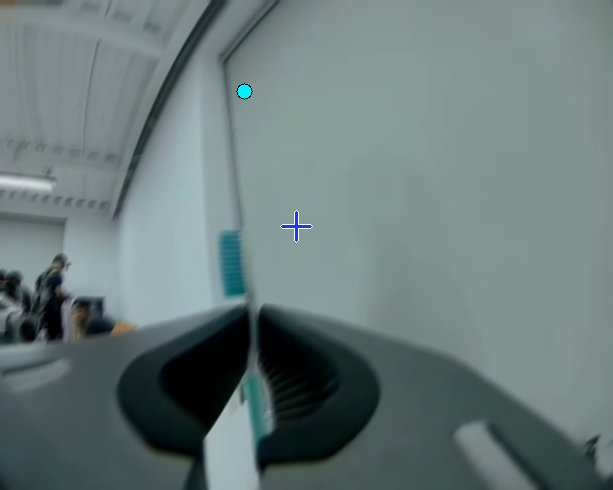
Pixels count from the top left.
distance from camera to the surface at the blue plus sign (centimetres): 66.3
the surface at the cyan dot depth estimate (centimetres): 81.9
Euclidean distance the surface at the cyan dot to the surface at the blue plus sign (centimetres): 76.1
